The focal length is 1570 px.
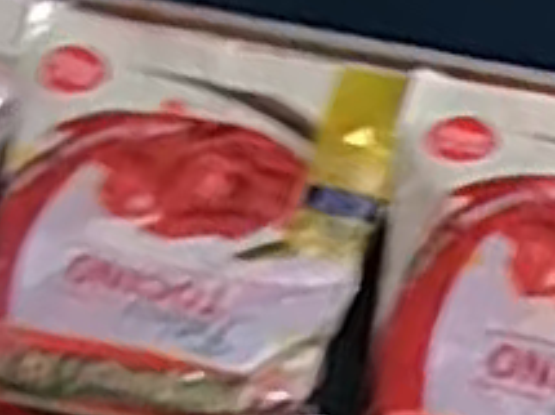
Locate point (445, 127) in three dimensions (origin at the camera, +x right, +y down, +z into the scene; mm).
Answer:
(56, -27, 526)

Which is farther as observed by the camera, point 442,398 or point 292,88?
point 292,88

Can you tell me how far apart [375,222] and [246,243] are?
44mm

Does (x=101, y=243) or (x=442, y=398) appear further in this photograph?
(x=101, y=243)

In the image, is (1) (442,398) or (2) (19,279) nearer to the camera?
(1) (442,398)

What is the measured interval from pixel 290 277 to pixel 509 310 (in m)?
0.079

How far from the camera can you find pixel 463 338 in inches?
18.84

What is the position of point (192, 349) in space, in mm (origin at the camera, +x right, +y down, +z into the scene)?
(-27, 45, 502)

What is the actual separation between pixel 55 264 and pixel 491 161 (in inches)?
5.78

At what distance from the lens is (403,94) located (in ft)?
1.767

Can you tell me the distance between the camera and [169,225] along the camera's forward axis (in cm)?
53.1

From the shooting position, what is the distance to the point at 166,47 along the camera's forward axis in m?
0.568

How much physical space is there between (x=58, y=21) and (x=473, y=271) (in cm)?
18.8

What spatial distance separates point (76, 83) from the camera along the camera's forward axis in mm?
567

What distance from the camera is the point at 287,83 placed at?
1.799 ft

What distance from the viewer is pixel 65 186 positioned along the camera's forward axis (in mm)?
530

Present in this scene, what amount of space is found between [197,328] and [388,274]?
6.4cm

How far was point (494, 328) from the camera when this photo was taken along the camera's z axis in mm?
477

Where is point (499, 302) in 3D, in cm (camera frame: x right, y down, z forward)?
(6.8, 2.9, 48.0)

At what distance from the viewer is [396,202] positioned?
52.0 cm

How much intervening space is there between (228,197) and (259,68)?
0.048 meters
